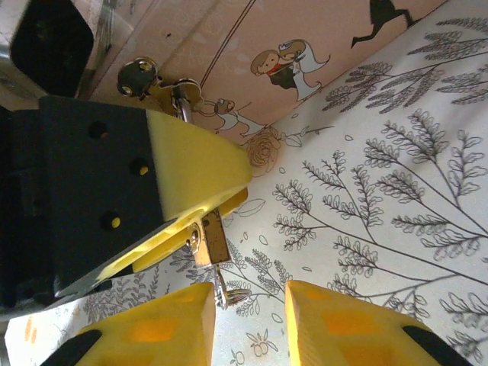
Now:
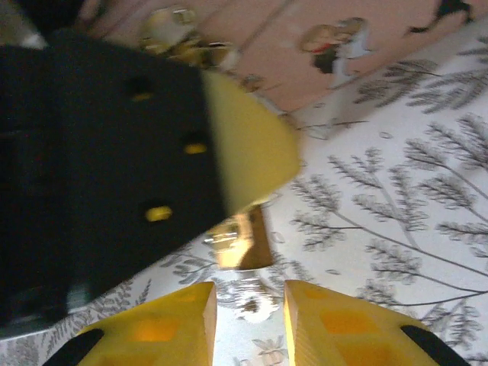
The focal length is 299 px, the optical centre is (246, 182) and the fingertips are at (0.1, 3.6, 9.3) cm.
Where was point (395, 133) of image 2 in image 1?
[356, 135]
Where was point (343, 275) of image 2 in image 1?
[315, 271]
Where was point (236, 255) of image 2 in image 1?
[203, 254]
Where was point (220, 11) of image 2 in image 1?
[175, 56]
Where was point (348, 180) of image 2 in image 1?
[318, 183]
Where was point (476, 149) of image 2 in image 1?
[424, 143]
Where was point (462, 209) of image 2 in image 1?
[413, 202]
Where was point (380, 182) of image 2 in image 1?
[344, 183]
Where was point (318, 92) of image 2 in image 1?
[290, 105]
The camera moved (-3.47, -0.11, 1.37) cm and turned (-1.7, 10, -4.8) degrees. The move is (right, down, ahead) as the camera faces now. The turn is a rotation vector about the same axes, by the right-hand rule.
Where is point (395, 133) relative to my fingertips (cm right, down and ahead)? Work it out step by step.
In image 1: (356, 135)
Lens distortion: small
Without the rotation = (356, 135) rotated by (1.7, -10, 4.8) degrees = (304, 135)
Parallax in x = 304 - 395 = -91 px
Pixels from centre = 304 - 246 = 58 px
Depth = (focal length * move right - pixels from centre * move ahead) / parallax = (299 * (-3.47) - 58 * 1.37) / (-91) = (-1037.53 - 79.46) / (-91) = -1116.99 / (-91) = 12.3 cm
Right of the camera = (x - centre x) * depth / focal length = (395 - 246) * 12.3 / 299 = 6.1 cm
Down from the camera = (y - centre y) * depth / focal length = (133 - 182) * 12.3 / 299 = -2.0 cm
From the fingertips = (right, down, depth) - fingertips = (6.1, -2.0, 12.3) - (0.1, 3.6, 9.3) = (6.0, -5.6, 3.0) cm
Between the fingers? no
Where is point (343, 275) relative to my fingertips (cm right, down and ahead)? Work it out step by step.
In image 1: (315, 271)
Lens distortion: small
Without the rotation = (315, 271) rotated by (1.7, -10, 4.8) degrees = (254, 263)
Parallax in x = 254 - 343 = -89 px
Pixels from centre = 254 - 246 = 8 px
Depth = (focal length * move right - pixels from centre * move ahead) / parallax = (299 * (-3.47) - 8 * 1.37) / (-89) = (-1037.53 - 10.96) / (-89) = -1048.49 / (-89) = 11.8 cm
Right of the camera = (x - centre x) * depth / focal length = (343 - 246) * 11.8 / 299 = 3.8 cm
Down from the camera = (y - centre y) * depth / focal length = (275 - 182) * 11.8 / 299 = 3.7 cm
From the fingertips = (right, down, depth) - fingertips = (3.8, 3.7, 11.8) - (0.1, 3.6, 9.3) = (3.7, 0.1, 2.5) cm
Between the fingers? no
